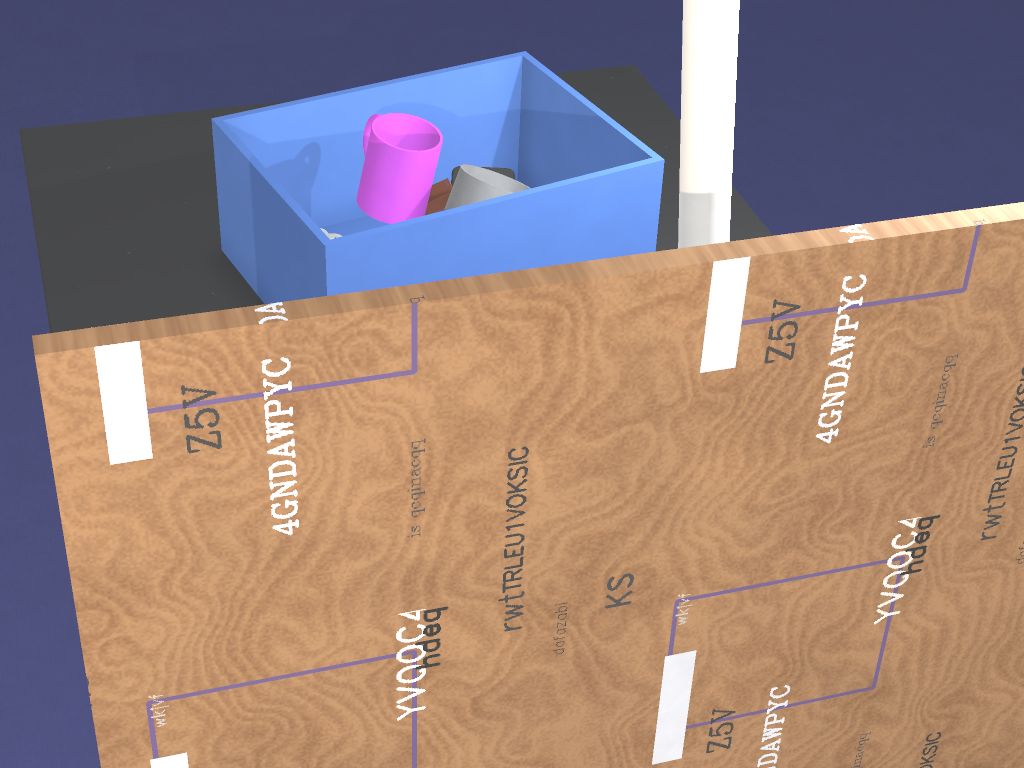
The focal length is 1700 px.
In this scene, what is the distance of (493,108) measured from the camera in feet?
6.71

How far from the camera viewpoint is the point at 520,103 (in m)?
2.06

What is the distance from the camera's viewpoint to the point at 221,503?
1063 millimetres

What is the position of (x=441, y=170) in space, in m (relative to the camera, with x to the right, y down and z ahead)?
(-0.086, -0.259, 2.057)

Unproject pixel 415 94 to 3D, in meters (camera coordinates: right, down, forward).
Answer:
(-0.113, -0.338, 1.978)

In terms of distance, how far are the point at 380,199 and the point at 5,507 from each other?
100.6cm

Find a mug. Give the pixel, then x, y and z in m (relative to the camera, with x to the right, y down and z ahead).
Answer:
(398,166), at (-0.122, -0.234, 1.825)

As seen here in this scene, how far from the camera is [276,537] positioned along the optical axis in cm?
109.3

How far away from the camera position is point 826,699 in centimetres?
136.2

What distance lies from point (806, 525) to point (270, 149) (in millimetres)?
916

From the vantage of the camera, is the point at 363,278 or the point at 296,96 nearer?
the point at 363,278

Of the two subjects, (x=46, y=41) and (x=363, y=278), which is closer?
(x=363, y=278)

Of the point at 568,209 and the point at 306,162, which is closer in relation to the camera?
the point at 568,209

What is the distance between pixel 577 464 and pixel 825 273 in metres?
0.21

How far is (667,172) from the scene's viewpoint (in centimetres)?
216.1

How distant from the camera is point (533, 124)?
2.05 m

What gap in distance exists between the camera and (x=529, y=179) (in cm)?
209.6

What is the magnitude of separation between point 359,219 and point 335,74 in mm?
1815
